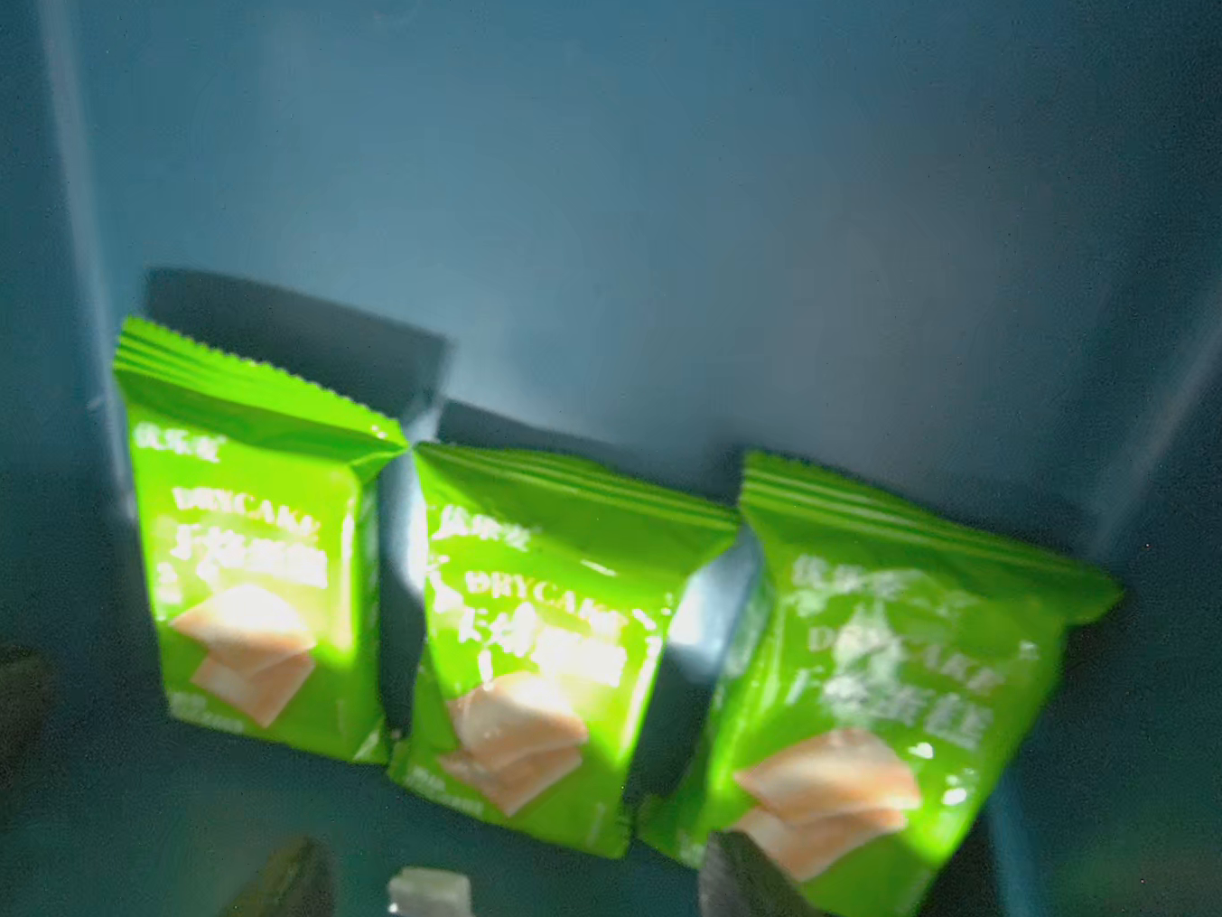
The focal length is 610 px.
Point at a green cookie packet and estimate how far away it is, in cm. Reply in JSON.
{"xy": [565, 548], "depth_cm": 9.4}
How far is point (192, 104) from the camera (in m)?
0.103
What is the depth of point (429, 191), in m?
0.100
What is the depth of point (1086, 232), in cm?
8.3
